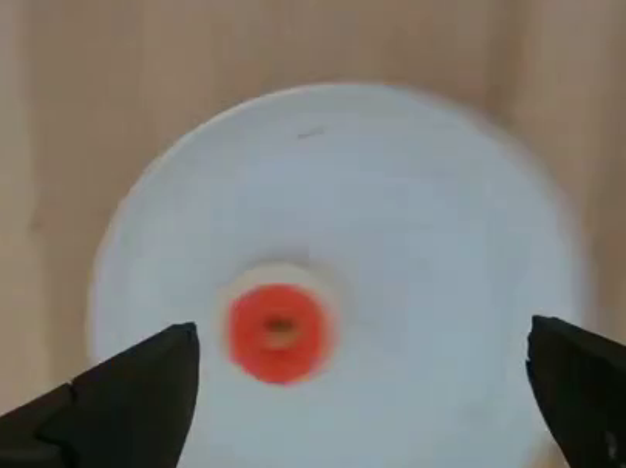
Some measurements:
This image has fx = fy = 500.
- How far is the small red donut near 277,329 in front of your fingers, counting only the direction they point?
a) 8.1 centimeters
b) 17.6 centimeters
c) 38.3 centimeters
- a
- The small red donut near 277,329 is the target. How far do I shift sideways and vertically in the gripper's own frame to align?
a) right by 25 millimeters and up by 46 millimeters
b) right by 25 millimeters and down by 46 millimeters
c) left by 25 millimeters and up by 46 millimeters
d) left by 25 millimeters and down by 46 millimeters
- d
